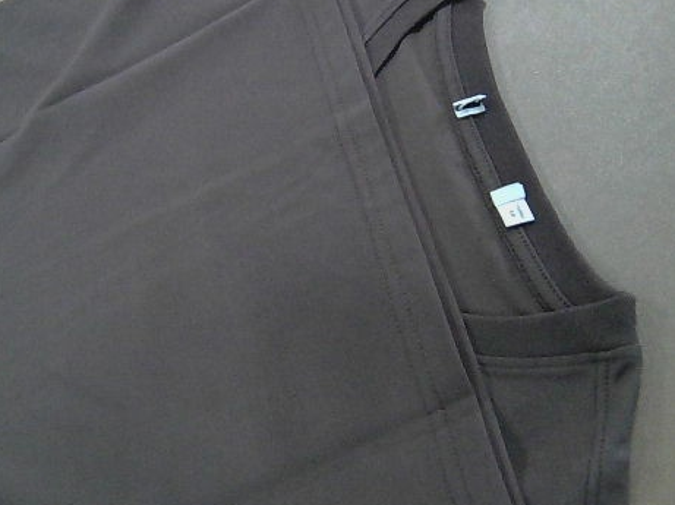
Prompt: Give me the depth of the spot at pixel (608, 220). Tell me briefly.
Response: The camera is separated from the spot at pixel (608, 220) by 28 centimetres.

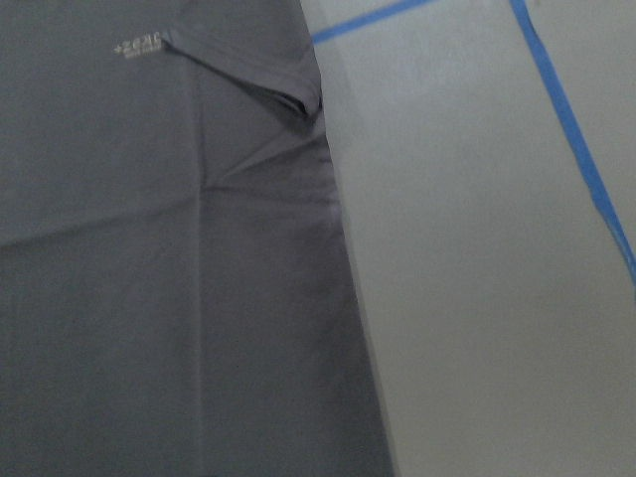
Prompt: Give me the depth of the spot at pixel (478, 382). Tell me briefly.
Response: The camera is separated from the spot at pixel (478, 382) by 29 centimetres.

